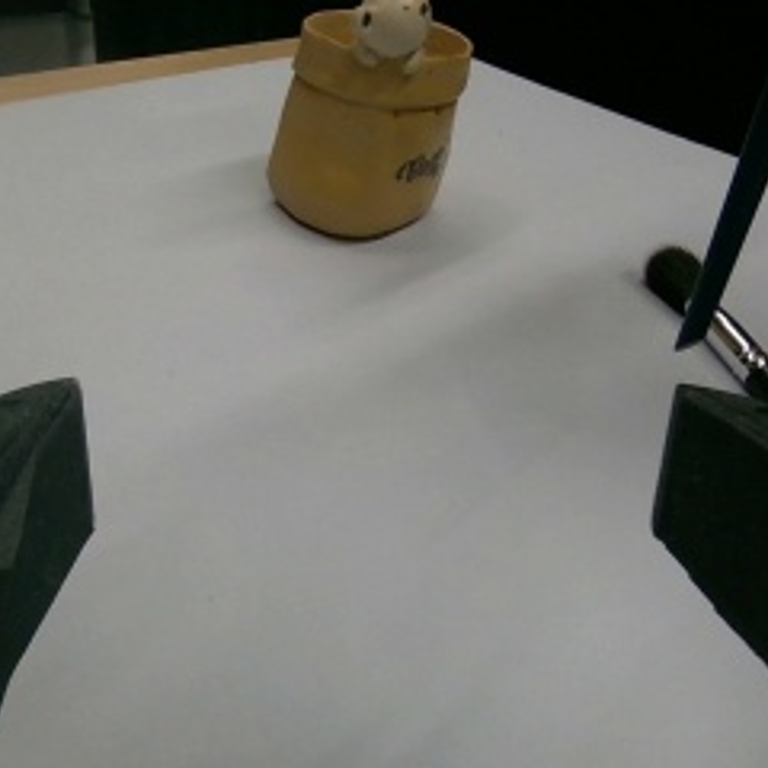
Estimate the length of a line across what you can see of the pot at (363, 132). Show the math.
Real size ≈ 7.2 cm
Edges: (288, 96), (449, 136)
Apparent size = √((449 − 288)² + (136 − 96)²) = 166 px
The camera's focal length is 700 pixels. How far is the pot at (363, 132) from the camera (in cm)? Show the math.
Distance = focal length × real size / apparent size = 700 × 7.2 / 166 = 30.4 cm
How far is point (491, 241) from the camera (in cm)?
33.0
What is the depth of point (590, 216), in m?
0.366
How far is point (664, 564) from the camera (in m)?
0.197
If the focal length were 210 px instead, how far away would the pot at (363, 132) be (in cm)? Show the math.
Distance = focal length × real size / apparent size = 210 × 7.2 / 166 = 9.1 cm
